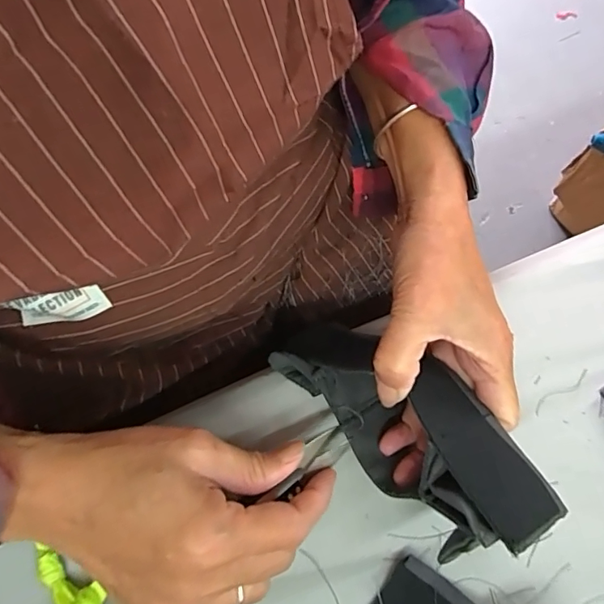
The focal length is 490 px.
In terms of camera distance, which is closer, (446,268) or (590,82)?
(446,268)

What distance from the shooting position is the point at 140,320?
1.081 feet

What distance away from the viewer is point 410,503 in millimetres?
273

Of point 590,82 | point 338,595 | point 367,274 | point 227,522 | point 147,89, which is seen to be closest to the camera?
point 147,89

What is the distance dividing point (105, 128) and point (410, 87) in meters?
0.156

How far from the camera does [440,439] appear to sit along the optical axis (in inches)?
8.64

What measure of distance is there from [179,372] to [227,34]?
24.4cm

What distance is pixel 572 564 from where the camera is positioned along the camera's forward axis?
0.833 feet

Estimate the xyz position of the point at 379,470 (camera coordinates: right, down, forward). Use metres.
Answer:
(0.043, 0.093, 0.266)

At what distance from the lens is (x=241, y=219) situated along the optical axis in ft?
1.022

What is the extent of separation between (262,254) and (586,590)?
0.272 meters

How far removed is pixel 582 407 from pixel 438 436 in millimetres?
120

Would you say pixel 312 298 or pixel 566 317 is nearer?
pixel 566 317

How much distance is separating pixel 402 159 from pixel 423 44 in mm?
60

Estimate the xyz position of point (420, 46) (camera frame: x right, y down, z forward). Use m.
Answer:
(0.064, -0.136, 0.252)

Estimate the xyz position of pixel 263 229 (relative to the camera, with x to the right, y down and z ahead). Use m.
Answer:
(-0.024, -0.047, 0.320)

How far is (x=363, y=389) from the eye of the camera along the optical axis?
0.281m

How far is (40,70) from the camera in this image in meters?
0.157

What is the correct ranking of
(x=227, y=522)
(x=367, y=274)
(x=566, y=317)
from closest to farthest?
(x=227, y=522) → (x=566, y=317) → (x=367, y=274)

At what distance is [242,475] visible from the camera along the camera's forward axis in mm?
238

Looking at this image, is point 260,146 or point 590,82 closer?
point 260,146

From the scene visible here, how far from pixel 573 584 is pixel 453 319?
0.165 m

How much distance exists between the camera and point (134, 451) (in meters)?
0.222
